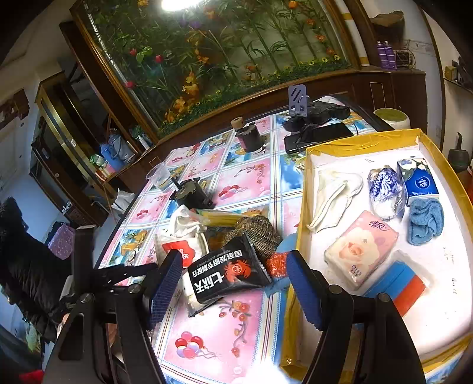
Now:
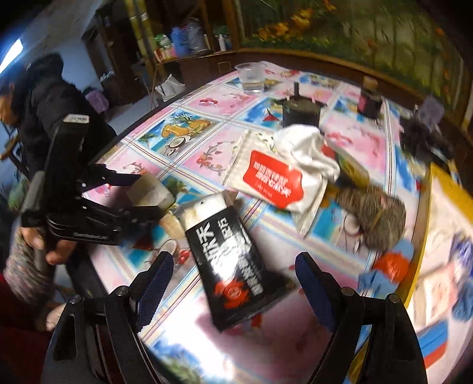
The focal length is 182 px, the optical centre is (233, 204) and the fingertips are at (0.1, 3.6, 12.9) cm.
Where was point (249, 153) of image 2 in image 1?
[162, 247]
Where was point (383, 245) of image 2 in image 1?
[260, 257]
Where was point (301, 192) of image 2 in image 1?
[193, 250]
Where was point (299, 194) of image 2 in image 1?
[192, 252]
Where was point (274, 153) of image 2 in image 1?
[172, 238]
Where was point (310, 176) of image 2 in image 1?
[193, 238]
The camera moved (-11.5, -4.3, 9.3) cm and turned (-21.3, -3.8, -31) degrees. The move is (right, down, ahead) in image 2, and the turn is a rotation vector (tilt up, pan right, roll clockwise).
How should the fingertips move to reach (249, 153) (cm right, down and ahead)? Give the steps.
Same point in image 1: (162, 247)
Lens distortion: too large to triangulate
Depth ≈ 20.7 cm
Right of the camera = (x − centre x) × depth ÷ focal length = (249 − 233) × 20.7 ÷ 182 = 1.8 cm
Down from the camera = (y − centre y) × depth ÷ focal length = (153 − 204) × 20.7 ÷ 182 = -5.8 cm
From the fingertips = (right, down, depth) − fingertips = (1.8, -5.8, 20.7) − (0.1, 3.6, 12.9) = (1.7, -9.4, 7.8) cm
Between the fingers? no
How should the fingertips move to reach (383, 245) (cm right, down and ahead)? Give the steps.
Same point in image 1: (260, 257)
Lens distortion: too large to triangulate
Depth ≈ 12.6 cm
Right of the camera ≈ 14.3 cm
Down from the camera ≈ 4.0 cm
From the fingertips = (right, down, depth) − fingertips = (14.3, 4.0, 12.6) − (0.1, 3.6, 12.9) = (14.2, 0.4, -0.3) cm
Between the fingers? no
